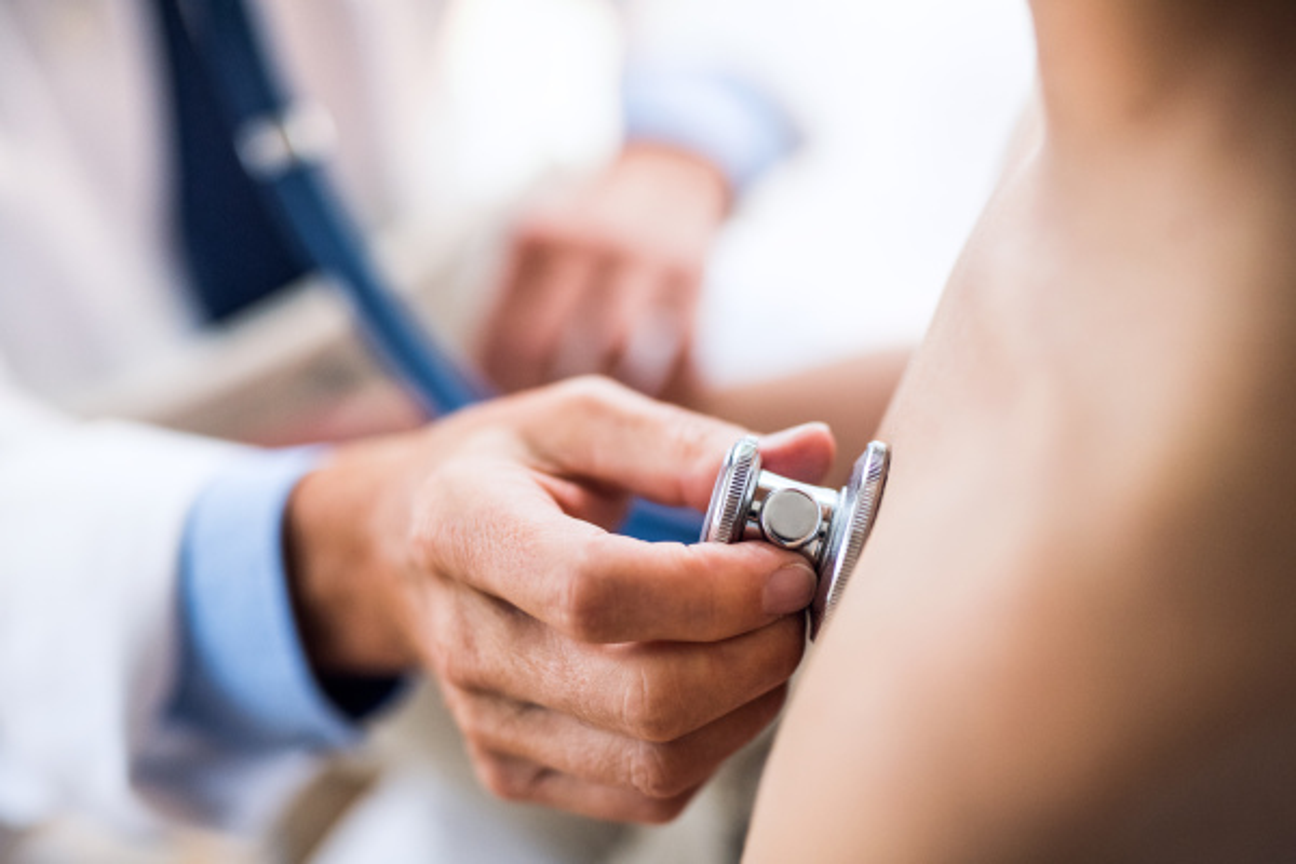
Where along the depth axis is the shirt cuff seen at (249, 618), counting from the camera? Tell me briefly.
Approximately 47.4 centimetres.
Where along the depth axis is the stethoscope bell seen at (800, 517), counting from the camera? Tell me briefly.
Approximately 32.1 centimetres.
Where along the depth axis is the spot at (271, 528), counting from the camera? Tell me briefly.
Approximately 47.5 centimetres.
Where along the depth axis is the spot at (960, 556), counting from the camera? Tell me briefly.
Approximately 30.3 centimetres.
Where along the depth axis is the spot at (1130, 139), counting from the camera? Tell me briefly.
Approximately 29.4 centimetres.
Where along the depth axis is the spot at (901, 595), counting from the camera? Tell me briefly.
Approximately 31.1 centimetres.
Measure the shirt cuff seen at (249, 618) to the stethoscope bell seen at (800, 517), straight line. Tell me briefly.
22.4 centimetres or so.
